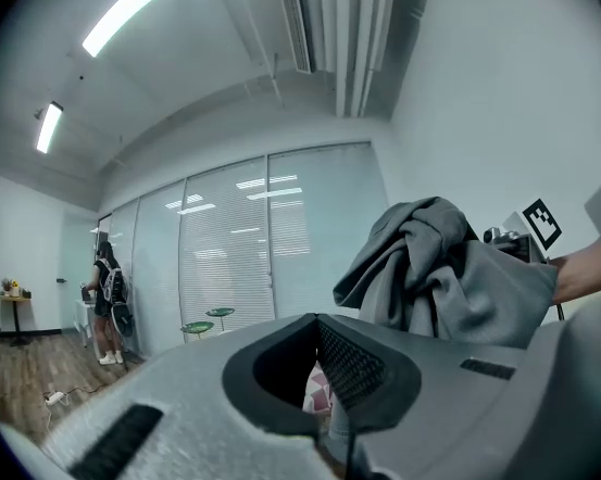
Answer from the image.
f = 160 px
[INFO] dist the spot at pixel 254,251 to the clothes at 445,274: 1.45 m
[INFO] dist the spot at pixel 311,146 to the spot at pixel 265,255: 1.15 m
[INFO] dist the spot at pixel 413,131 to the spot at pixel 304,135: 1.05 m
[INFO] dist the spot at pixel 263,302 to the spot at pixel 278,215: 0.78 m
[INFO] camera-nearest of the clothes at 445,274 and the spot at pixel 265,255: the clothes at 445,274
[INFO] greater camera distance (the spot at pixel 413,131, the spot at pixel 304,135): the spot at pixel 304,135
